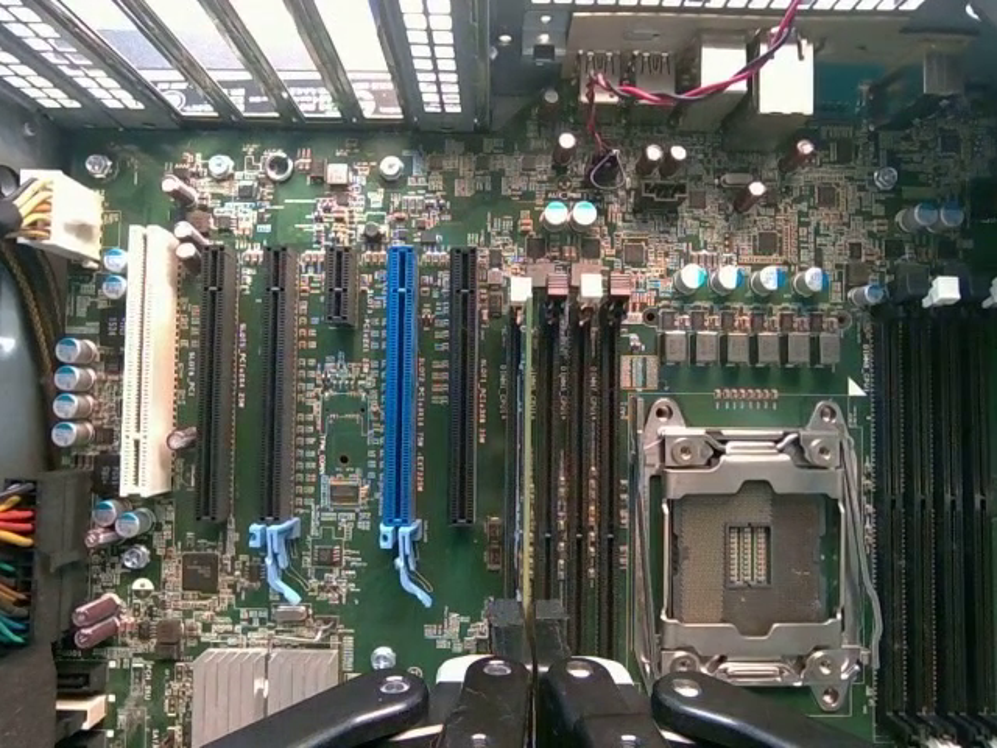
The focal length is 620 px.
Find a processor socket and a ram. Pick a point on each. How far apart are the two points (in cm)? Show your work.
Processor socket: at (748, 546), depth ≈ 20.3 cm
Ram: at (522, 452), depth ≈ 19.8 cm
Offset in the image plane ≈ 8.2 cm
Depth offset = 20.3 - 19.8 = 0.5 cm
Distance = √(offset in the image plane² + depth offset²) = √(8.2² + 0.5²) = 8.2 cm
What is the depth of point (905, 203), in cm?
21.2
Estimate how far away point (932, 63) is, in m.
0.189
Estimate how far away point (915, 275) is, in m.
0.195
